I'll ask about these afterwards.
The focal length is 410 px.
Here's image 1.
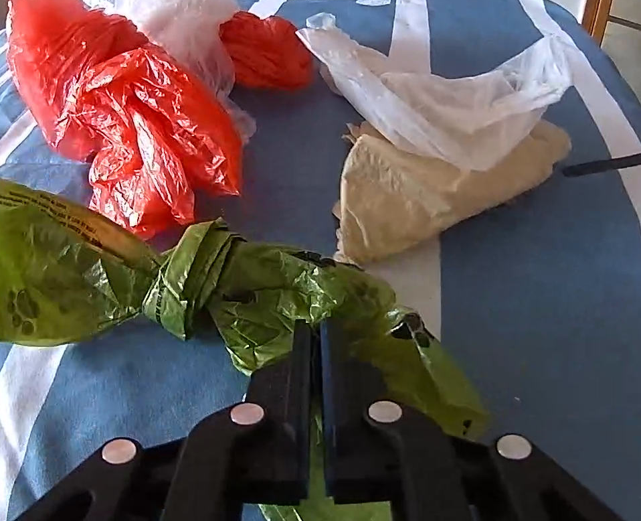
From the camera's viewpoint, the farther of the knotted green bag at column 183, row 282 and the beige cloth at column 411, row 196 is the beige cloth.
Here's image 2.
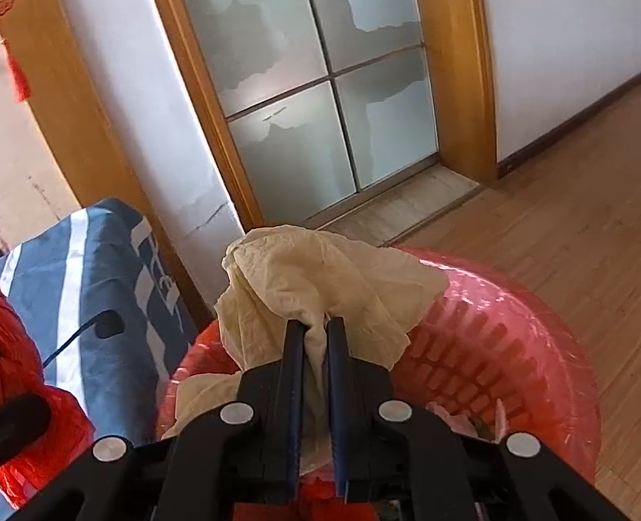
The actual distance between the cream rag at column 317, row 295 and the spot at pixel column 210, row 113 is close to 36.0 inches.
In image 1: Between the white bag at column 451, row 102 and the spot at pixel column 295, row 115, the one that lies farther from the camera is the spot at pixel column 295, row 115.
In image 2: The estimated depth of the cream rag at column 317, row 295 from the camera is 4.6 inches.
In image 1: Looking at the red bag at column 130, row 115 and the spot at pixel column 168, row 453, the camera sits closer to the spot at pixel column 168, row 453.
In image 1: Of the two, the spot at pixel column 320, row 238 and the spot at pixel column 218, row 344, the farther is the spot at pixel column 320, row 238.
